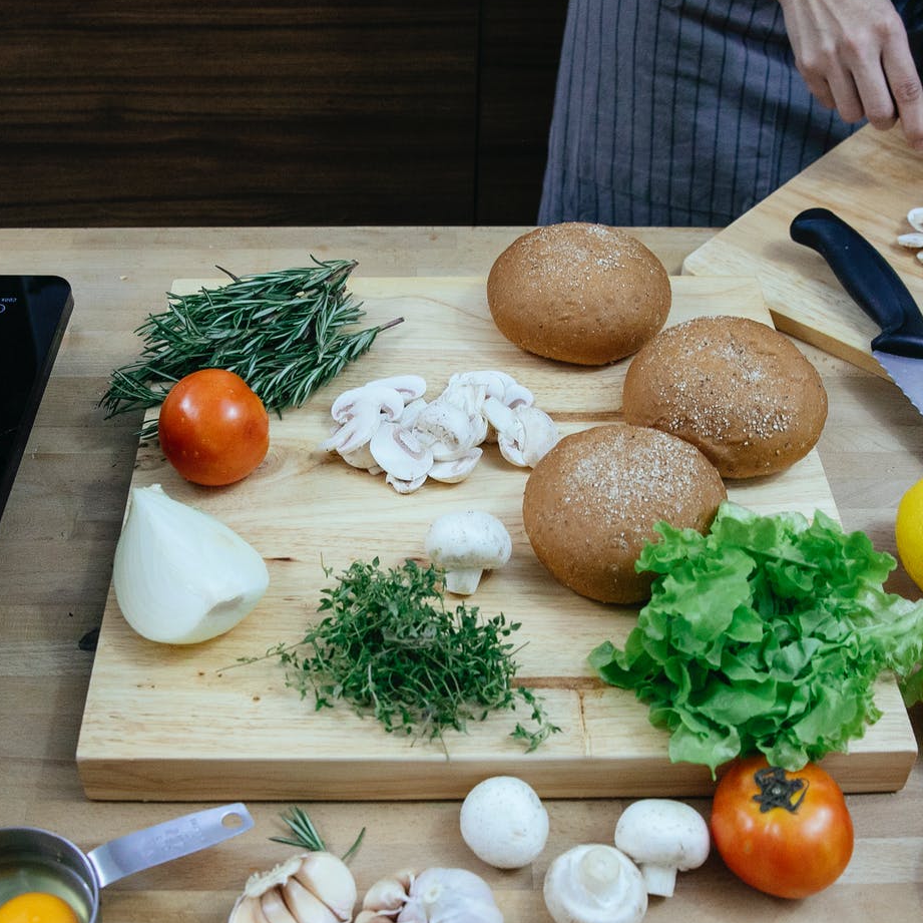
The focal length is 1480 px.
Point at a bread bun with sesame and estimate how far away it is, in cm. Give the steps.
Location: (729, 393)
Opposite edges: (628, 365), (823, 423)
Span in pixels = √((823 − 628)² + (423 − 365)²) = 203 px
Real span ≈ 10.0 cm
Depth = focal length × real span ÷ span in pixels = 1480 × 10.0 ÷ 203 = 72.9 cm
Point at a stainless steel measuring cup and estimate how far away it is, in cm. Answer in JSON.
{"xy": [33, 872], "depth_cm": 58.6}
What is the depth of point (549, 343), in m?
0.796
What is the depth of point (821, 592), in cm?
63.5
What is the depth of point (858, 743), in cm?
61.9
